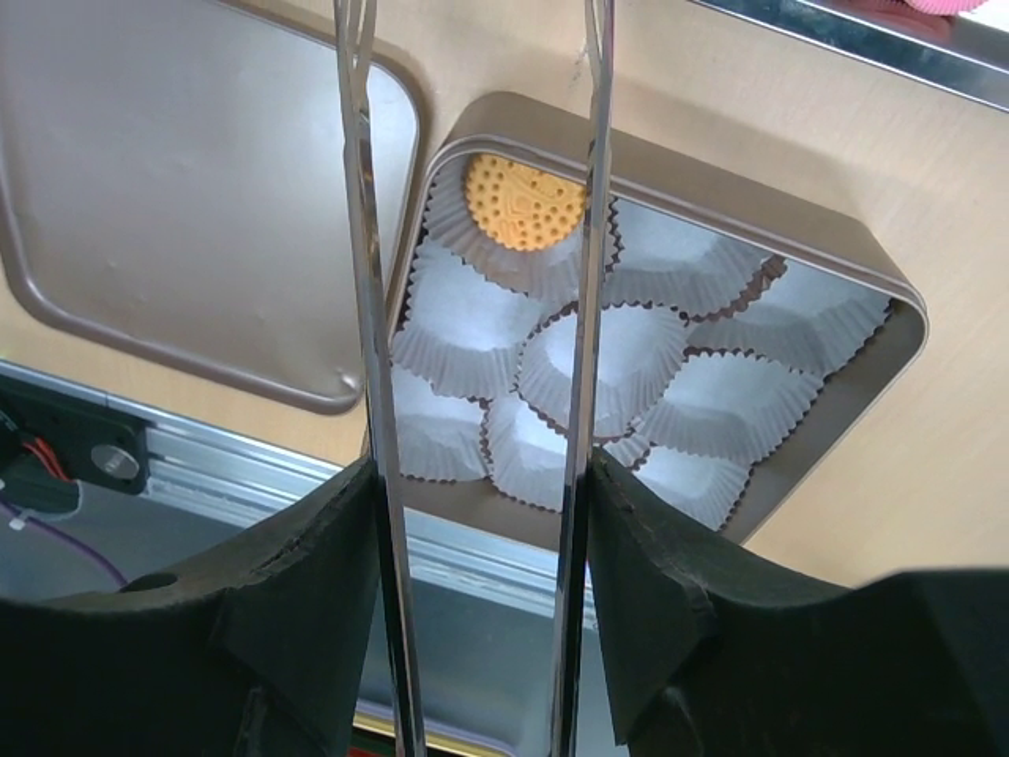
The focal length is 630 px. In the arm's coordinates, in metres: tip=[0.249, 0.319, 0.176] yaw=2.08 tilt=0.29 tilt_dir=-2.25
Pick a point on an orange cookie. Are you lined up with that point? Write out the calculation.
Orange cookie: at (527, 208)
Where the gripper would land: (531, 248)
Gap right in the picture ~ -0.002 m
Gap up in the picture ~ 0.017 m
Picture right, in the arm's axes = (cos(yaw), sin(yaw)) = (cos(2.08), sin(2.08)) = (-0.487, 0.873)
Picture up, in the arm's axes = (-sin(yaw), cos(yaw)) = (-0.873, -0.487)
Move = gap right * picture right + gap up * picture up = -0.002 * (-0.487, 0.873) + 0.017 * (-0.873, -0.487) = (-0.014, -0.010) m
New position = tip + move = (0.249, 0.319) + (-0.014, -0.010) = (0.235, 0.309) m
Distance to move = sqrt((-0.014)**2 + (-0.010)**2) = 0.017 m
Lined up (within 0.02 m)? 0.017 < 0.02, so yes
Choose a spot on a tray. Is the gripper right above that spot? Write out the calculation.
Tray: at (177, 229)
Where the gripper would land: (531, 248)
Gap right in the picture ~ -0.166 m
Gap up in the picture ~ 0.000 m
Picture right, in the arm's axes = (cos(yaw), sin(yaw)) = (cos(2.08), sin(2.08)) = (-0.487, 0.873)
Picture up, in the arm's axes = (-sin(yaw), cos(yaw)) = (-0.873, -0.487)
Move = gap right * picture right + gap up * picture up = -0.166 * (-0.487, 0.873) + 0.000 * (-0.873, -0.487) = (0.081, -0.145) m
New position = tip + move = (0.249, 0.319) + (0.081, -0.145) = (0.330, 0.174) m
Distance to move = sqrt(0.081**2 + (-0.145)**2) = 0.166 m
Lined up (within 0.02 m)? 0.166 >= 0.02, so no
